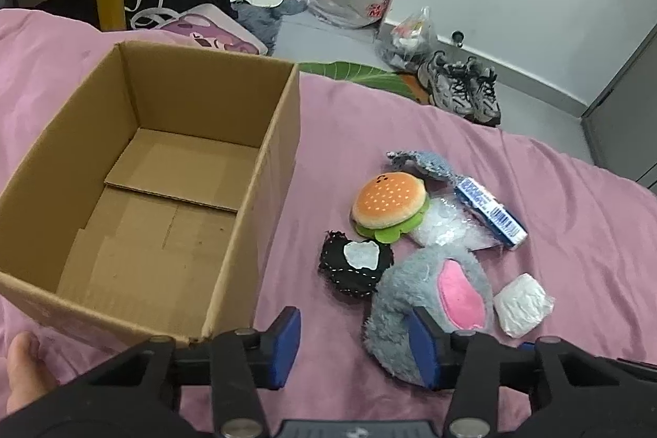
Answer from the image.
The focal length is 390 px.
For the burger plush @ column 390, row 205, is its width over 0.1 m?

No

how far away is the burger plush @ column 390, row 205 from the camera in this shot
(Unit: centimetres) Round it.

29 cm

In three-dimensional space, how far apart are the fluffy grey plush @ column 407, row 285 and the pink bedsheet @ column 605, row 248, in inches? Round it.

11 in

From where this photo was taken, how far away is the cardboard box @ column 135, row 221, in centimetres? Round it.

26 cm

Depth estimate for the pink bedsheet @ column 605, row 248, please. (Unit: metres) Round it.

0.35 m

